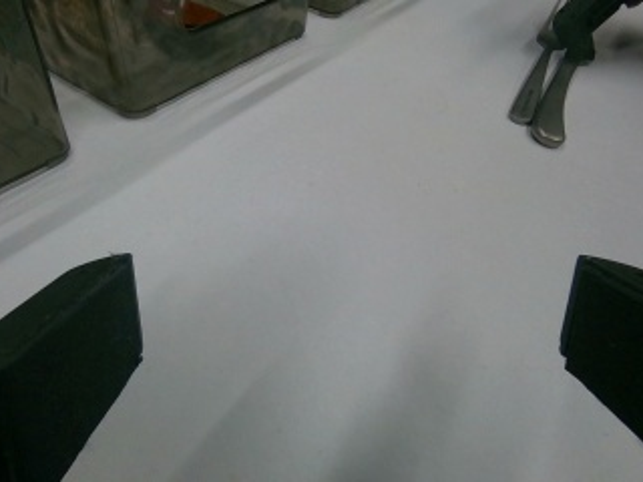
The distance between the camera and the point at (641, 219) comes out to 22 cm.
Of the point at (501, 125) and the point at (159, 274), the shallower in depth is the point at (159, 274).
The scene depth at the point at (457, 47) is 32 cm.
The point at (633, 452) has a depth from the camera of 14 cm.
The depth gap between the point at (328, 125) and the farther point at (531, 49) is 10 cm.
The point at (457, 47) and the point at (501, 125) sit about 10 cm from each other.
